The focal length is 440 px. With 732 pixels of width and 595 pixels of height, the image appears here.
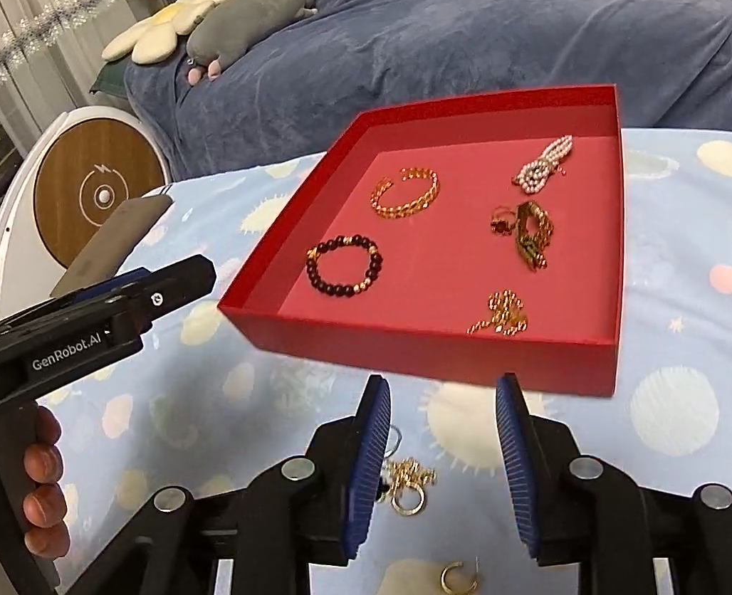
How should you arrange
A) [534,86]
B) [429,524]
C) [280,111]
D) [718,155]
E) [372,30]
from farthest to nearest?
[280,111] > [372,30] > [534,86] > [718,155] > [429,524]

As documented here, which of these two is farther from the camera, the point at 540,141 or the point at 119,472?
the point at 540,141

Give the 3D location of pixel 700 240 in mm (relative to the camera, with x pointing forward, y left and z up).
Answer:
(215, -207, 34)

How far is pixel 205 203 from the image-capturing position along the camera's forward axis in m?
0.510

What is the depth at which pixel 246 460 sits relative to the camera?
0.835 ft

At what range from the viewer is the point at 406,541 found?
187 millimetres

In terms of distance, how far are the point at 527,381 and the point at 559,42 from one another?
0.666 m

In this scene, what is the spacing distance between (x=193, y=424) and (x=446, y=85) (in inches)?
28.41

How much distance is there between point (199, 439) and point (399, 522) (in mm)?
156

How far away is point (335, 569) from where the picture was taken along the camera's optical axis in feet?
0.625

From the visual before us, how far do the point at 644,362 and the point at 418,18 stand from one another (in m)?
0.842

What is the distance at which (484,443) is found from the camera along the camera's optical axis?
8.02 inches

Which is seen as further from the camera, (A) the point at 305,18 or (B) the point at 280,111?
(A) the point at 305,18

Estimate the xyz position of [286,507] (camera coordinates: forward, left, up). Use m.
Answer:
(0.069, 0.015, -0.036)

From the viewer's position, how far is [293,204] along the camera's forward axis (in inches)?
13.28

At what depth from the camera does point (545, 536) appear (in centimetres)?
6.1

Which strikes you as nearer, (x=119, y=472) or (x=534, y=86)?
(x=119, y=472)

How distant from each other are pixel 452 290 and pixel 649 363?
0.427 ft

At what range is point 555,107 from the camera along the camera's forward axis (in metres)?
0.310

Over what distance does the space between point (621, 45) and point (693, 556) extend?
0.766m

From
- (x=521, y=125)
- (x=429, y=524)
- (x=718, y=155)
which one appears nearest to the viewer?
(x=429, y=524)

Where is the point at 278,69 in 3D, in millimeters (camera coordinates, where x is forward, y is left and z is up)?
(921, 224, 526)

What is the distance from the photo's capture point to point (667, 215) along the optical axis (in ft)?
0.779
